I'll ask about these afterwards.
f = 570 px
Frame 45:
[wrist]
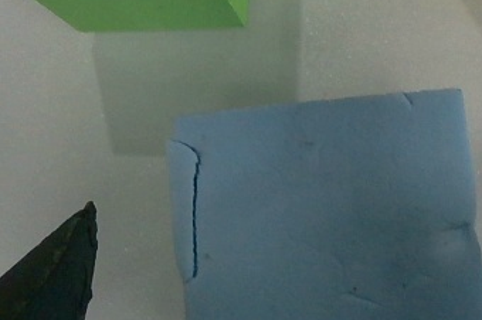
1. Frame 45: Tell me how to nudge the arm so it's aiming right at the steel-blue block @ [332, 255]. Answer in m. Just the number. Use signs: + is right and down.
+0.005, +0.010
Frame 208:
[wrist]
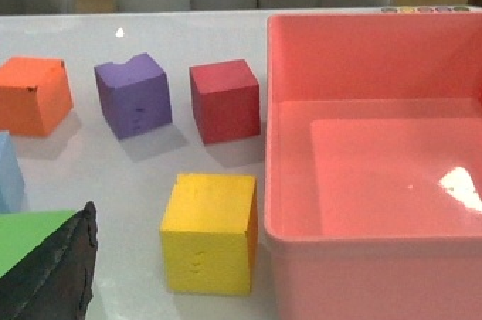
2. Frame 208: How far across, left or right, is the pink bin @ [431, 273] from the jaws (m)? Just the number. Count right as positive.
+0.093
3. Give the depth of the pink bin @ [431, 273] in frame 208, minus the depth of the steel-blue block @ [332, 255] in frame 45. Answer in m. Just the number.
0.231
